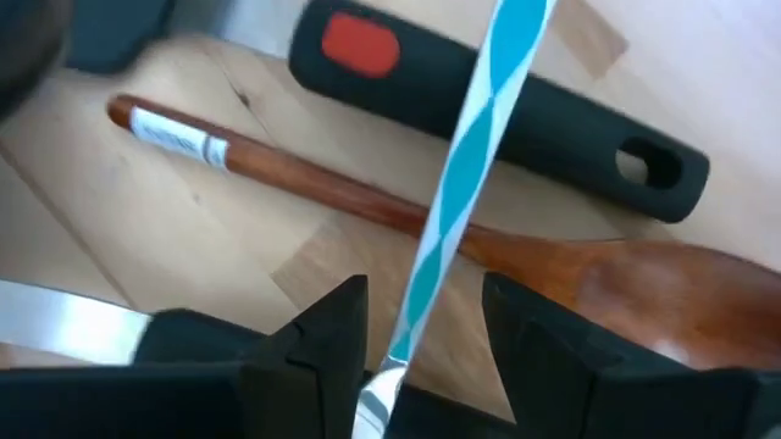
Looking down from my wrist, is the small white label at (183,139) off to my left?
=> yes
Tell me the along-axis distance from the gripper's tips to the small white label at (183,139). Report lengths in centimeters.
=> Still 3.1 centimeters.
